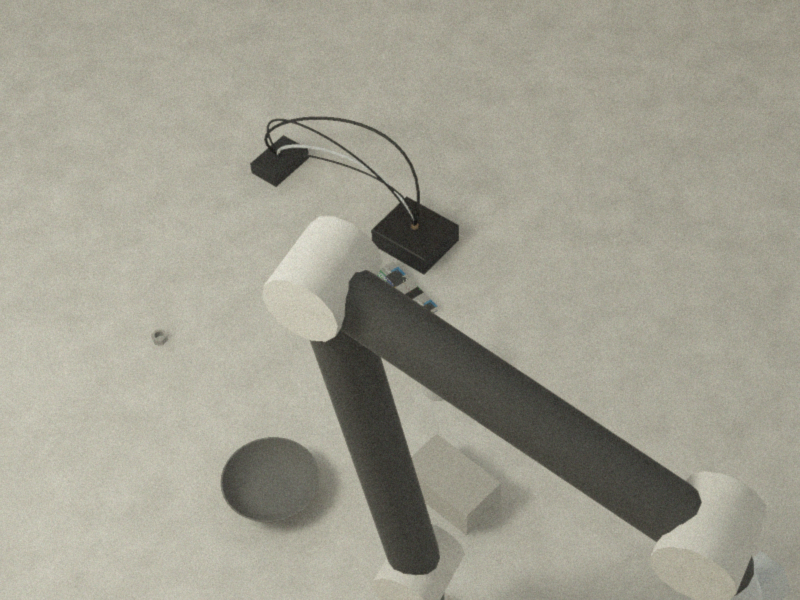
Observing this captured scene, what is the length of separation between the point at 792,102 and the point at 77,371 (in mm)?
1517

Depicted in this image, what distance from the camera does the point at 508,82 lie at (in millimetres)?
2885

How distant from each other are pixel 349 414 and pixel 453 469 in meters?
0.596

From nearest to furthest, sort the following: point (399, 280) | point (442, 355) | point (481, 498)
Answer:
point (442, 355), point (481, 498), point (399, 280)

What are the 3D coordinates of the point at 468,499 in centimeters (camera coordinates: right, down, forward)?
(10.8, 31.5, 218.7)

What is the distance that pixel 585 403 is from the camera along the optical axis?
237.2cm

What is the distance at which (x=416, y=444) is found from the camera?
7.639 ft

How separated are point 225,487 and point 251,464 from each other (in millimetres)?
70

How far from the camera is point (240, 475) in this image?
2.279 metres

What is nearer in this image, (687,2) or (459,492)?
(459,492)

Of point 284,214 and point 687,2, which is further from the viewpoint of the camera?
point 687,2

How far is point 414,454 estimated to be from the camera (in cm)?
224.2

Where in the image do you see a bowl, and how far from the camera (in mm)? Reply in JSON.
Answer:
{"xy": [269, 479], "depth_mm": 2288}

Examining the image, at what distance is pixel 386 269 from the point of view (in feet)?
8.379

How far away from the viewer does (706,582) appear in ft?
4.803

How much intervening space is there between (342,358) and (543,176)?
1.220m

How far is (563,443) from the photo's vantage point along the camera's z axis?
4.844 ft

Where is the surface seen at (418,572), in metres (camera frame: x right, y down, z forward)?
(0.025, 0.375, 1.905)
